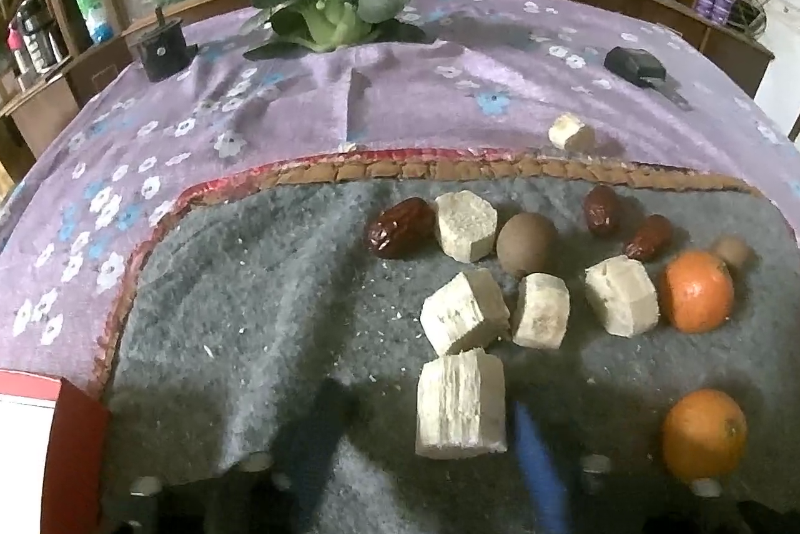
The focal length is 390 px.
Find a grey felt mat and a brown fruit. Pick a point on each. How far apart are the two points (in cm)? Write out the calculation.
Grey felt mat: at (230, 290), depth ≈ 14.7 cm
Brown fruit: at (525, 244), depth ≈ 13.6 cm
Offset in the image plane ≈ 12.0 cm
Depth offset = 14.7 − 13.6 = 1.1 cm
Total distance = √(offset in the image plane² + depth offset²) = √(12.0² + 1.1²) = 12.1 cm
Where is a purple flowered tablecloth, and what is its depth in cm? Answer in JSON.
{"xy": [279, 96], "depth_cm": 24.9}
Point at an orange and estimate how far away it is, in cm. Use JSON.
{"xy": [696, 290], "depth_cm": 12.0}
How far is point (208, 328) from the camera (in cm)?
13.8
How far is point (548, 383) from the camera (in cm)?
12.8
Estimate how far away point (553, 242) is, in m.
0.139
